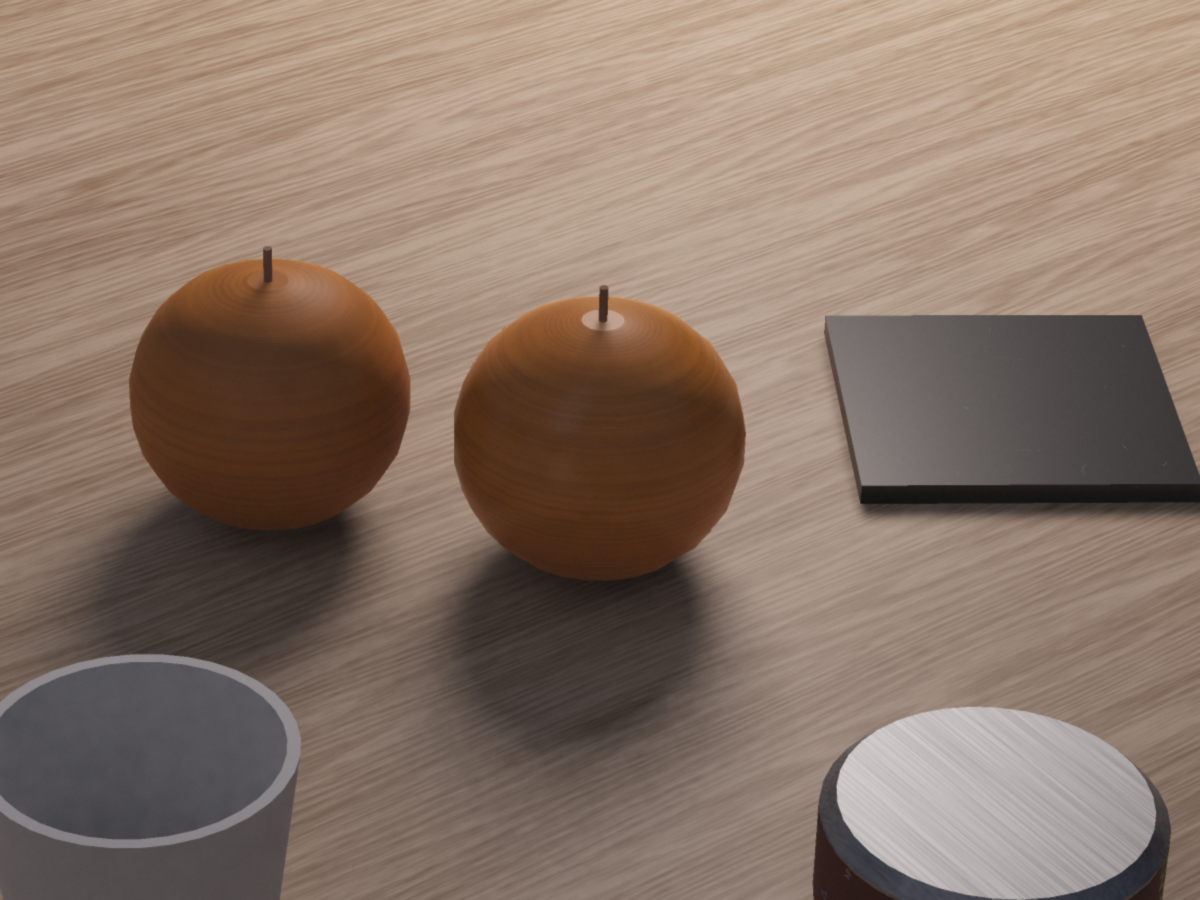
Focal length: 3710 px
camera depth of the tile located at (1007, 410): 111 centimetres
camera depth of the spot at (871, 491): 107 centimetres
camera depth of the spot at (512, 377): 100 centimetres
camera depth of the spot at (365, 394): 102 centimetres
